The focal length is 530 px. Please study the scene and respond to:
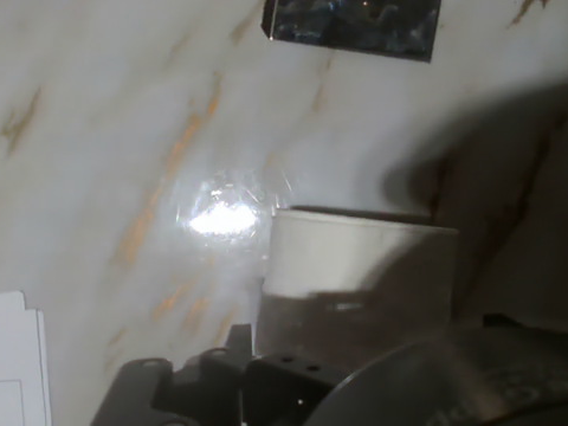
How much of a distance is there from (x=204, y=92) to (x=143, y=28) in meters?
0.053

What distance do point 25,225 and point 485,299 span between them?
0.280m

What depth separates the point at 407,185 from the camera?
1.048 ft

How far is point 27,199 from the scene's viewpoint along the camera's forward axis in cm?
32.5

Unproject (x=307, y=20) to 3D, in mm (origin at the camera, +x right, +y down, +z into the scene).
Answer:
(14, -114, 318)

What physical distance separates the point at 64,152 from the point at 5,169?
3.8 centimetres

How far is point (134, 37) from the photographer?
323 millimetres

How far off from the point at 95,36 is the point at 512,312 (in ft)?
0.981

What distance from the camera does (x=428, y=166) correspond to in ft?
1.047

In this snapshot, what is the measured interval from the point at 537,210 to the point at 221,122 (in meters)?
0.194

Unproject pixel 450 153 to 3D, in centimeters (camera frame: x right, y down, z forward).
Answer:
(9.8, -3.5, 31.9)

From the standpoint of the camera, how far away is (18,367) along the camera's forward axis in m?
0.324

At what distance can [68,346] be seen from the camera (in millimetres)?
324

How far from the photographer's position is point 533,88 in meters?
0.318

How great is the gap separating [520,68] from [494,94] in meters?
0.021

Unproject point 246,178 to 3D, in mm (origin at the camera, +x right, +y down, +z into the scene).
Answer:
(-22, -21, 322)

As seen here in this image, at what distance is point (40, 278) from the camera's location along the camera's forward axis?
0.325 metres

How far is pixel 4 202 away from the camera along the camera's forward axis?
0.325 meters
